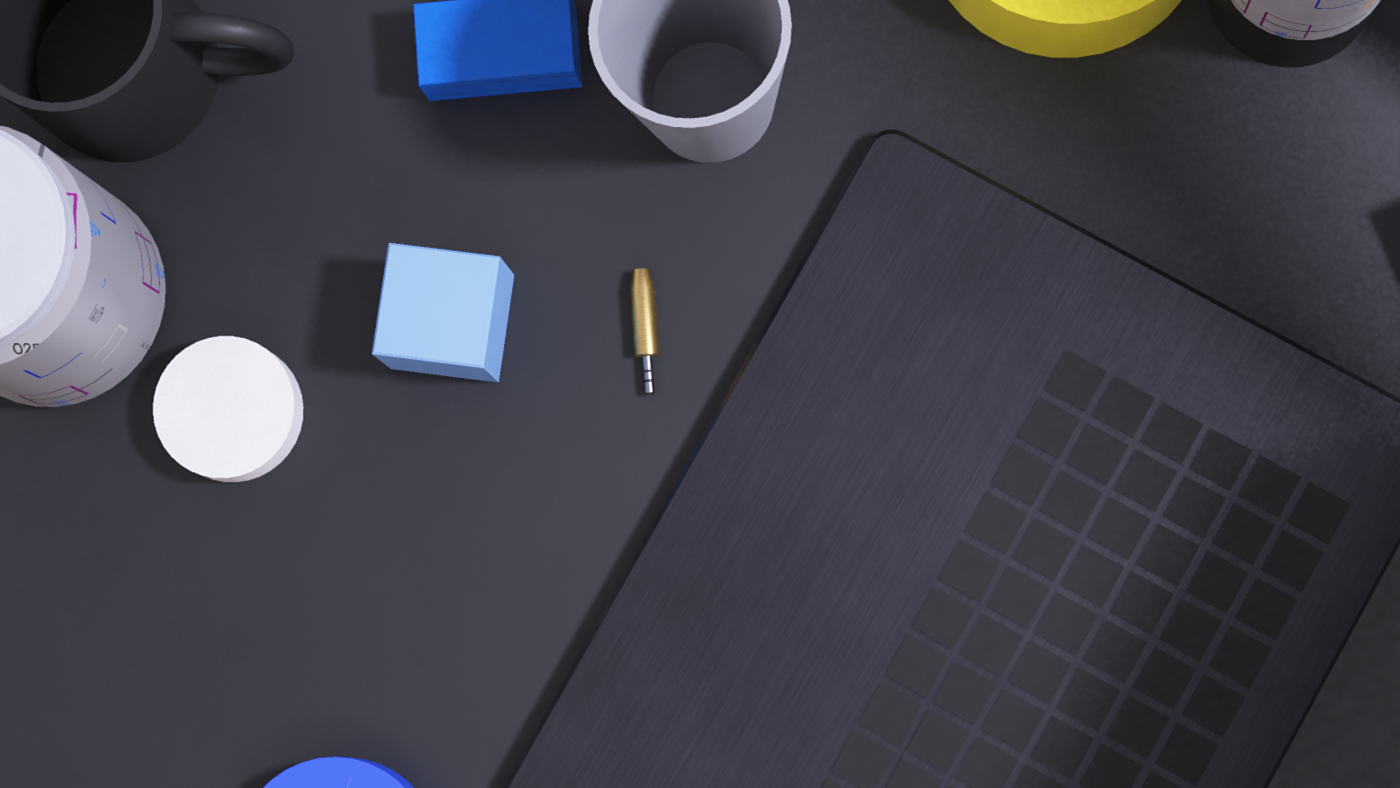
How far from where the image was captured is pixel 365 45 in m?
1.056

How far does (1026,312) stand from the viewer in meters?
1.015

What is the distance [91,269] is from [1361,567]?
44.2cm

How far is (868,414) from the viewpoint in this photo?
1.014m

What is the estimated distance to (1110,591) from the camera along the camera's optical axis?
0.999 m

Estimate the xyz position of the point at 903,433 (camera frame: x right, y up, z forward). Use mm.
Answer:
(71, -14, 1012)

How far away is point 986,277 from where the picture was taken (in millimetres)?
1017

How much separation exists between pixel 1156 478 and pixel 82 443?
0.384 metres

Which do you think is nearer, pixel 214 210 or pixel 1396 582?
pixel 1396 582

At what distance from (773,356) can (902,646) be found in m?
0.111

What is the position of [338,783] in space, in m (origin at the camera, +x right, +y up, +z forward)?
(-0.125, -0.135, 1.003)

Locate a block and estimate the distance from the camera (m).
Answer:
(443,312), 1.001 m

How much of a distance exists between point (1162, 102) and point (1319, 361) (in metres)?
0.109

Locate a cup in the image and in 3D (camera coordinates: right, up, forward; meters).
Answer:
(694, 68), at (-0.002, 0.117, 1.042)

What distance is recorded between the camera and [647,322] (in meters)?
1.026

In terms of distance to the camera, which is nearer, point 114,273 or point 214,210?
point 114,273

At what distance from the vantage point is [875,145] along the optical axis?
3.366ft

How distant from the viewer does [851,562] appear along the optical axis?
1.008 m
